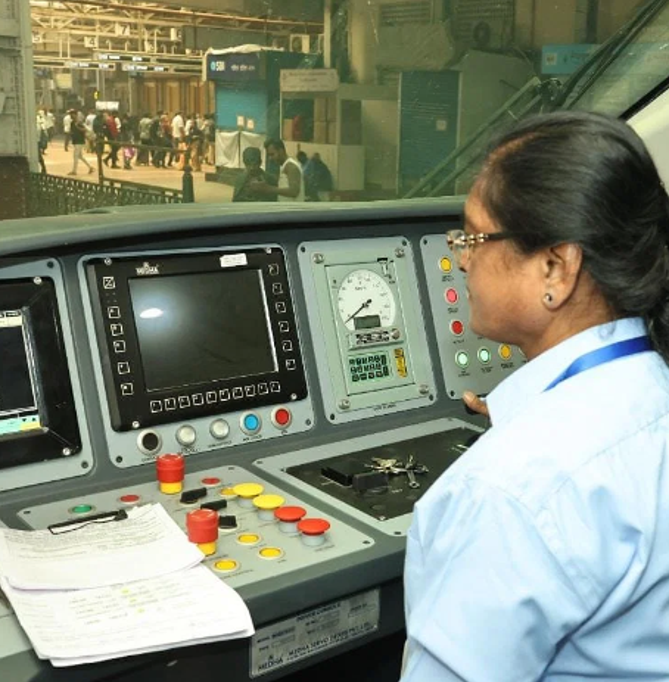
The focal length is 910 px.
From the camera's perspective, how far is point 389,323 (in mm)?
2010

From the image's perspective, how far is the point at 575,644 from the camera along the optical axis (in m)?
0.86

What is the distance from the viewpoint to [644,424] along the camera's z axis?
89cm

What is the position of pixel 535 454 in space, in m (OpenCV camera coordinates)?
(0.19, 0.11, 0.85)

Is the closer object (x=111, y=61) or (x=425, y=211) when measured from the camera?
(x=425, y=211)

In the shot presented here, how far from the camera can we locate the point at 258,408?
5.89 feet

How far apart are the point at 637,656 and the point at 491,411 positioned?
0.97ft

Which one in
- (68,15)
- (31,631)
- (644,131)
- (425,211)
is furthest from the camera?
(68,15)

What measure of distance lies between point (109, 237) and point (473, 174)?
72 cm

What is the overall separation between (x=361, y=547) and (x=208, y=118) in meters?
3.45

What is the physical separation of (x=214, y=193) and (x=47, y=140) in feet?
2.87

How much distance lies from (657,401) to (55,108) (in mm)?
4039

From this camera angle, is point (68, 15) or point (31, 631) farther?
point (68, 15)

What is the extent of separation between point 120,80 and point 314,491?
3.21m

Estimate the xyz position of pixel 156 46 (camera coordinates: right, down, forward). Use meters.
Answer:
(-0.85, -1.40, 4.34)

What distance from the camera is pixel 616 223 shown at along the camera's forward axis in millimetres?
949

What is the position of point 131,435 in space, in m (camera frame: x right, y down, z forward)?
(-0.37, 0.17, 1.63)

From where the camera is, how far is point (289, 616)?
128 cm

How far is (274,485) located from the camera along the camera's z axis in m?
1.60

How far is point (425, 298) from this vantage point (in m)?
2.09

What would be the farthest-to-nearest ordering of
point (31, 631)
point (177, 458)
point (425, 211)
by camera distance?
point (425, 211), point (177, 458), point (31, 631)

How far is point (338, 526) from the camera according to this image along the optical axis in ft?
4.70

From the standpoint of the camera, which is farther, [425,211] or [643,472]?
[425,211]
